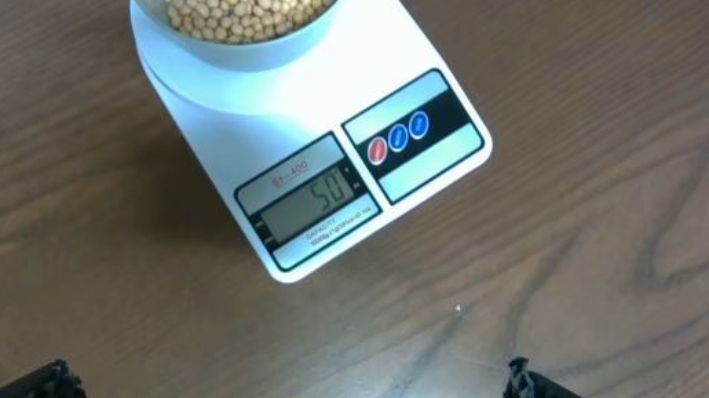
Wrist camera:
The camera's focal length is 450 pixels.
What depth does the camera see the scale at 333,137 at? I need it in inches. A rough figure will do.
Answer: Approximately 10 inches.
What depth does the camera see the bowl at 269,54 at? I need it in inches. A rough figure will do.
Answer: Approximately 8 inches.
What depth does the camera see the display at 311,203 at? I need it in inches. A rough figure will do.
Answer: Approximately 10 inches.
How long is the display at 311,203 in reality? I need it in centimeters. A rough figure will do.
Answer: Approximately 5 centimeters.
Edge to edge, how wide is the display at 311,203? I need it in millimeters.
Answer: Approximately 20 millimeters.
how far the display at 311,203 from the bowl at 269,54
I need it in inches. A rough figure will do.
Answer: Approximately 3 inches.
